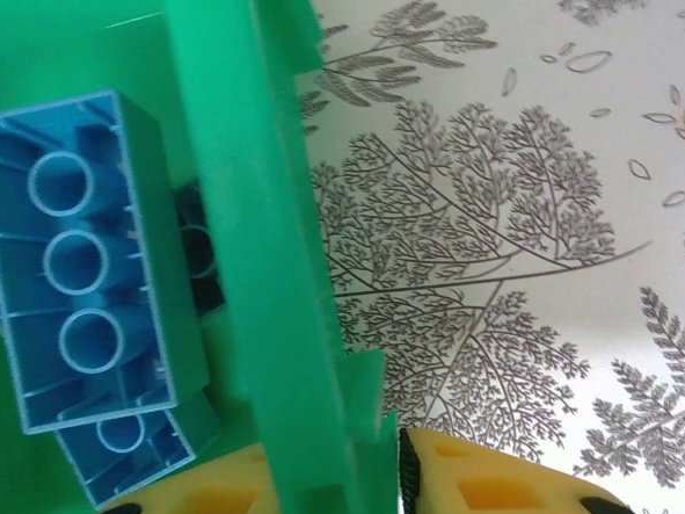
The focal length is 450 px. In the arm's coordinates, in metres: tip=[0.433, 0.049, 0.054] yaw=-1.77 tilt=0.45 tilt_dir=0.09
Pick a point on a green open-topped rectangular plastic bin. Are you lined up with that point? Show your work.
Green open-topped rectangular plastic bin: pixel (270, 232)
Where the gripper would land: (359, 450)
Offset right in the picture ≈ -0.005 m
Offset up in the picture ≈ 0.041 m
Picture right, in the arm's axes = (cos(yaw), sin(yaw)) = (cos(-1.77), sin(-1.77)) = (-0.198, -0.980)
Picture up, in the arm's axes = (-sin(yaw), cos(yaw)) = (0.980, -0.198)
Move = offset right × picture right + offset up × picture up = -0.005 × (-0.198, -0.980) + 0.041 × (0.980, -0.198) = (0.041, -0.003) m
Target = tip + move = (0.433, 0.049) + (0.041, -0.003) = (0.474, 0.046) m
Distance to move = √(0.041² + (-0.003)²) = 0.041 m
Lined up (within 0.02 m)? 0.041 ≥ 0.02, so no
